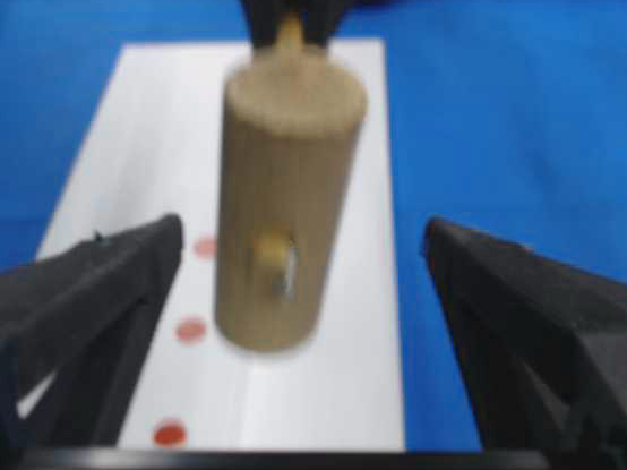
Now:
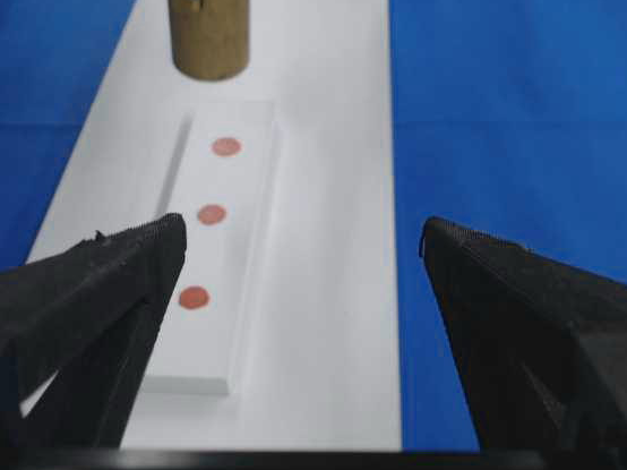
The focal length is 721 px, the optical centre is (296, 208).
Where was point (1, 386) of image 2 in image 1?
on the gripper
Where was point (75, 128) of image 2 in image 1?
[44, 226]
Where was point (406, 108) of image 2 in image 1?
[407, 194]
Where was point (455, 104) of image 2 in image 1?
[460, 189]
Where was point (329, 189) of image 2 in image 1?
[325, 295]
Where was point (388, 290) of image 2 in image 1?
[395, 421]
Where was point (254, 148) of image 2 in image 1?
hidden
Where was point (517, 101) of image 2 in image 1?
[528, 183]
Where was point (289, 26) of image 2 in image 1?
hidden
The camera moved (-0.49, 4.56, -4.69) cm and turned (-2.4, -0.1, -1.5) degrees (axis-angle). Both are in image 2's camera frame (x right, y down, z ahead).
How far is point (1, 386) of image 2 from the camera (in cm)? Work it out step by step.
In image 1: it moves with the camera, so can't triangulate
Depth by eye ≈ 9.0 cm
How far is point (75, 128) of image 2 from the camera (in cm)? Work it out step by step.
In image 1: (44, 226)
Lens distortion: small
With the camera's turn undone = (44, 226) rotated by (2.4, 0.1, 1.5) degrees = (45, 189)
Parallax in y = 189 - 128 = 61 px
Pixels from centre = 189 - 208 = -19 px
Depth = (focal length * move down - pixels from centre * move ahead) / parallax = (721 * 4.56 - (-19) * (-4.69)) / 61 = (3287.76 - 89.11) / 61 = 3198.65 / 61 = 52.4 cm
